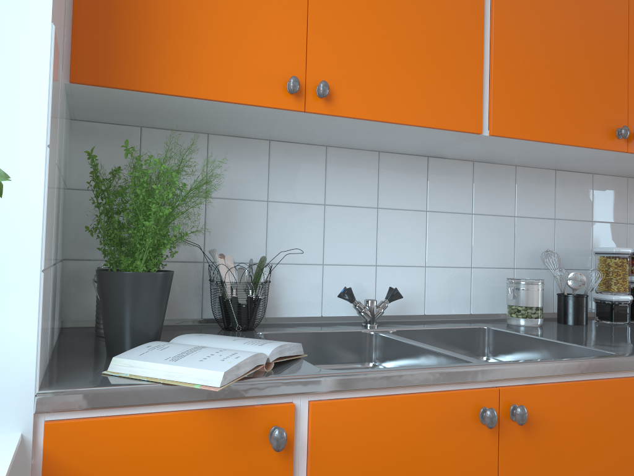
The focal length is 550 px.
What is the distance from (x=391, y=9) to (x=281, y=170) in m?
0.55

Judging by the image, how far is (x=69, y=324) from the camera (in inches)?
56.6

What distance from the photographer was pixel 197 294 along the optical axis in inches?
61.6

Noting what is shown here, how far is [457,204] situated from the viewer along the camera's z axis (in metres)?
1.89

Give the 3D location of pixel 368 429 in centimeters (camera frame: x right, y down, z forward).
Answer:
(12, 36, 100)

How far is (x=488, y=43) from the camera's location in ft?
4.99

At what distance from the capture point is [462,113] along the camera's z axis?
1.47m

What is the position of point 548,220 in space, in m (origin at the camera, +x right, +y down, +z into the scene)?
(0.92, -0.04, 2.03)

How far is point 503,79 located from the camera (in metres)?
1.52

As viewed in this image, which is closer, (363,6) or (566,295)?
(363,6)

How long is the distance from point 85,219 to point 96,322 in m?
0.30

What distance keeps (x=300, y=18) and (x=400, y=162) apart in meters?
0.66

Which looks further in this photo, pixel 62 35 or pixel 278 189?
pixel 278 189

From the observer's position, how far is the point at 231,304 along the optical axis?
1.49 meters

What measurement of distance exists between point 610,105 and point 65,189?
1.57 metres

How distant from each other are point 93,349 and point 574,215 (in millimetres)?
1770

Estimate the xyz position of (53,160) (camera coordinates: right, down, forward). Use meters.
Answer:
(-0.41, -0.12, 0.92)

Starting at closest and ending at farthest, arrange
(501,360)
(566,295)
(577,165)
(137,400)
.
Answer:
(137,400), (501,360), (566,295), (577,165)

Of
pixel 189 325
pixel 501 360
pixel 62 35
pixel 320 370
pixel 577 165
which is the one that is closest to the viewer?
pixel 320 370

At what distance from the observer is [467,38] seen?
1482 millimetres

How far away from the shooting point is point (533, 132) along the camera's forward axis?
1.55 m

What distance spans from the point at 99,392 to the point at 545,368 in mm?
882

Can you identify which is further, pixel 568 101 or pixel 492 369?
pixel 568 101
